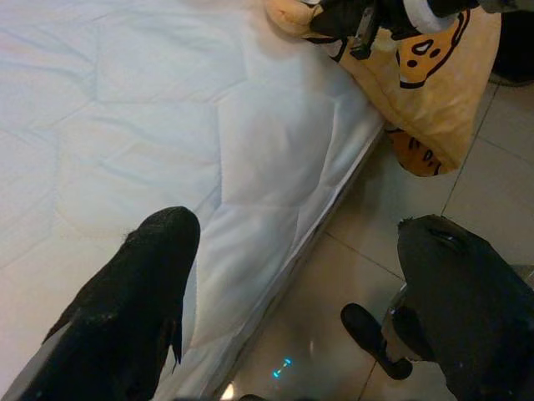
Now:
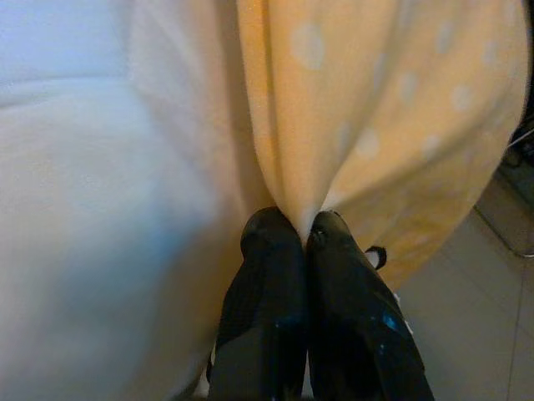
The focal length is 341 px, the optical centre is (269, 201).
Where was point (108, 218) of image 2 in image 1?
[247, 117]
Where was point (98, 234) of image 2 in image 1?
[245, 122]
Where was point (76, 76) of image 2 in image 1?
[229, 79]
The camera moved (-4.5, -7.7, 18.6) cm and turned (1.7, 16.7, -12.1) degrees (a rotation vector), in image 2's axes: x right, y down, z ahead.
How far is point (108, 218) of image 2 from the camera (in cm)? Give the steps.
Match in image 1: (247, 117)
Lens distortion: small
With the camera's turn undone = (247, 117) rotated by (-1.7, -16.7, 12.1) degrees = (162, 110)
Disparity in y = 110 - 218 = -108 px
Pixels from centre = 110 - 201 = -91 px
Depth = (focal length · move down - pixels from centre · move ahead) / disparity = (341 · (-7.7) - (-91) · 18.6) / (-108) = (-2625.7 - (-1692.6)) / (-108) = -933.1 / (-108) = 8.6 cm
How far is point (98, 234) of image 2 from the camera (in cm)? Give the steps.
Match in image 1: (245, 122)
Lens distortion: small
With the camera's turn undone = (245, 122) rotated by (-1.7, -16.7, 12.1) degrees = (159, 114)
Disparity in y = 114 - 234 = -120 px
Pixels from centre = 114 - 201 = -87 px
Depth = (focal length · move down - pixels from centre · move ahead) / disparity = (341 · (-7.7) - (-87) · 18.6) / (-120) = (-2625.7 - (-1618.2)) / (-120) = -1007.5 / (-120) = 8.4 cm
